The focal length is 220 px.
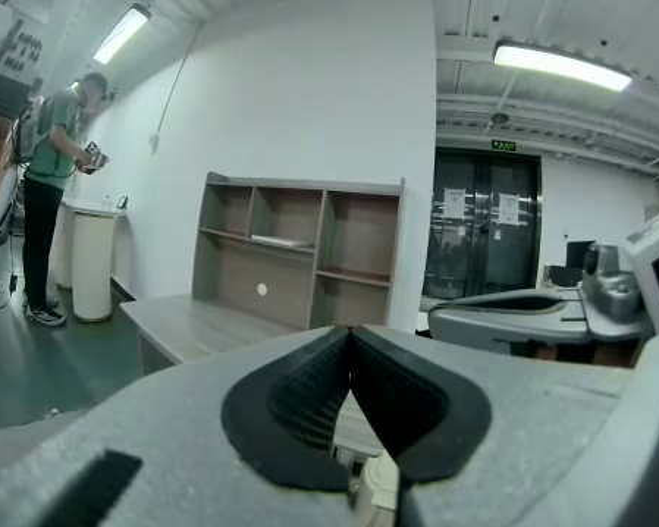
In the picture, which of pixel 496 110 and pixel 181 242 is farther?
pixel 496 110

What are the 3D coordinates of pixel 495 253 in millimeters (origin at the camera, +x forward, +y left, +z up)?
(2884, -2520, 67)

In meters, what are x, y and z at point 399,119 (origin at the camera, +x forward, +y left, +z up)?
(0.710, -0.270, 0.550)

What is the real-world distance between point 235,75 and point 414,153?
1.19 metres

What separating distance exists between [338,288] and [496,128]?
344.2 cm

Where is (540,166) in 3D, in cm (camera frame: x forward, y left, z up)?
(237.4, -332.7, 137.6)

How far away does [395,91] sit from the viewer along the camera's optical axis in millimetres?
700

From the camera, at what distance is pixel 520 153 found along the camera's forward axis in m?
2.49

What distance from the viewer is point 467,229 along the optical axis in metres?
3.00

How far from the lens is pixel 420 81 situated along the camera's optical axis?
65.8 centimetres

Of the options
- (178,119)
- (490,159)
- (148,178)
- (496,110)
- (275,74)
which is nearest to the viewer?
(275,74)

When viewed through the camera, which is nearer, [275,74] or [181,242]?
[275,74]

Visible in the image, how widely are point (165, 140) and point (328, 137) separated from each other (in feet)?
4.35

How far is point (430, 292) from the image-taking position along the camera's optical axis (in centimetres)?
330.4

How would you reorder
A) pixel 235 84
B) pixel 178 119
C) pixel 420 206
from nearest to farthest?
1. pixel 420 206
2. pixel 235 84
3. pixel 178 119

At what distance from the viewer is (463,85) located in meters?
1.68

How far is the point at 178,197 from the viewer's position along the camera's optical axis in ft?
3.94

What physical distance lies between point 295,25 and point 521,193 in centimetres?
369.6

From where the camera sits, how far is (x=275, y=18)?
0.87 m

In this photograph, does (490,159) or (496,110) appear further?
(490,159)

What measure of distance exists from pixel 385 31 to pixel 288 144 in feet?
2.43

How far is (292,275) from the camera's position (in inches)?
36.01

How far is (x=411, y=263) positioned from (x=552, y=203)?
362.5 centimetres
